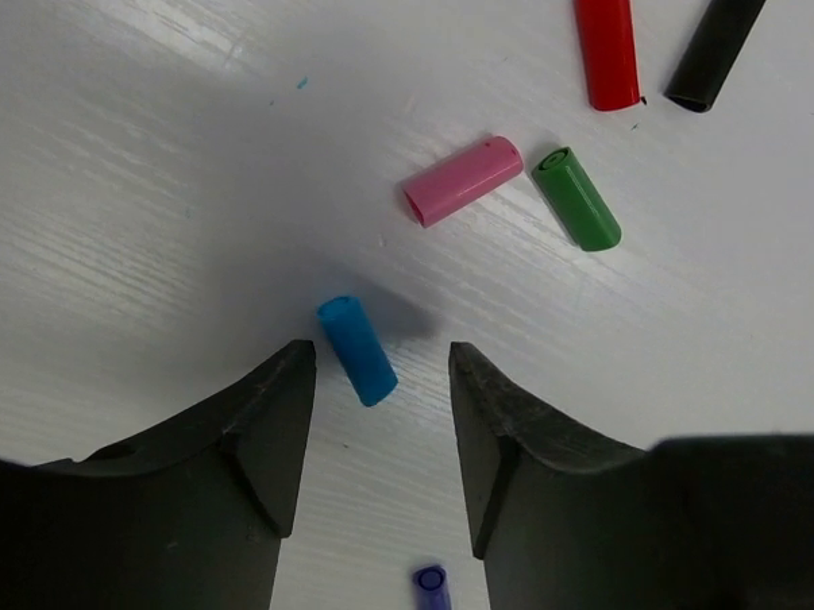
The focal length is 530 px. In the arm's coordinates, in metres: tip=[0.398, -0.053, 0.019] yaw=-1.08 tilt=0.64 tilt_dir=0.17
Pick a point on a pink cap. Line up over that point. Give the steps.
Pink cap: at (450, 185)
Spot straight below the gripper: (381, 351)
Offset right in the picture ≈ 0.019 m
Offset up in the picture ≈ 0.046 m
Picture right, in the arm's axes = (cos(yaw), sin(yaw)) = (cos(-1.08), sin(-1.08)) = (0.471, -0.882)
Picture up, in the arm's axes = (-sin(yaw), cos(yaw)) = (0.882, 0.471)
Move = offset right * picture right + offset up * picture up = 0.019 * (0.471, -0.882) + 0.046 * (0.882, 0.471) = (0.050, 0.005) m
New position = tip + move = (0.398, -0.053) + (0.050, 0.005) = (0.448, -0.048) m
Distance to move = sqrt(0.050^2 + 0.005^2) = 0.050 m
Lined up to begin with (within 0.02 m)? 0.050 >= 0.02, so no
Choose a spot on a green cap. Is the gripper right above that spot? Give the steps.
Green cap: at (562, 178)
Spot straight below the gripper: (381, 351)
Offset right in the picture ≈ 0.050 m
Offset up in the picture ≈ 0.047 m
Picture right, in the arm's axes = (cos(yaw), sin(yaw)) = (cos(-1.08), sin(-1.08)) = (0.471, -0.882)
Picture up, in the arm's axes = (-sin(yaw), cos(yaw)) = (0.882, 0.471)
Move = offset right * picture right + offset up * picture up = 0.050 * (0.471, -0.882) + 0.047 * (0.882, 0.471) = (0.065, -0.022) m
New position = tip + move = (0.398, -0.053) + (0.065, -0.022) = (0.463, -0.075) m
Distance to move = sqrt(0.065^2 + (-0.022)^2) = 0.069 m
Lined up (within 0.02 m)? 0.069 >= 0.02, so no
